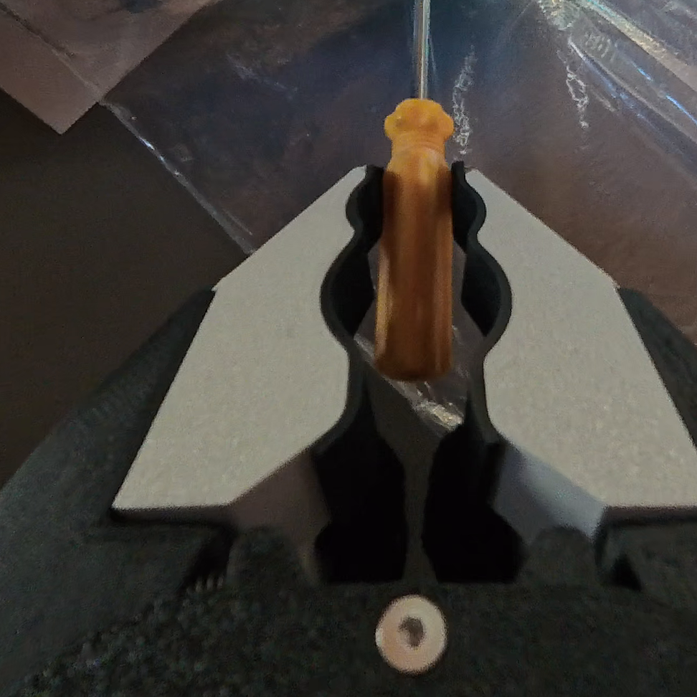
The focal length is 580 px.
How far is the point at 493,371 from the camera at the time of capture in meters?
0.080

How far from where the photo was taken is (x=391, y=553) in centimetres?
15.4

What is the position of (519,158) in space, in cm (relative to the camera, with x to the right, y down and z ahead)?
(5.4, -6.0, 16.6)

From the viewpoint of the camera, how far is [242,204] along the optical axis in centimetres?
17.6

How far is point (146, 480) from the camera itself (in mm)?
74

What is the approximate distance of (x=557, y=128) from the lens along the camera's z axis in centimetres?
16.5

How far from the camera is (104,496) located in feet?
0.240

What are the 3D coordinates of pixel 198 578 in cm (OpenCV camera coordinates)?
(-1.4, 2.2, 6.7)

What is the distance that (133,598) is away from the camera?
0.212 ft

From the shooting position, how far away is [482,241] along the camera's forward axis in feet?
0.332

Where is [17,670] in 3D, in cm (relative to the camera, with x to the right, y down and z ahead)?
(-2.8, 2.7, 6.2)

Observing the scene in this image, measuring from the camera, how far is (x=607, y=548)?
0.213 ft
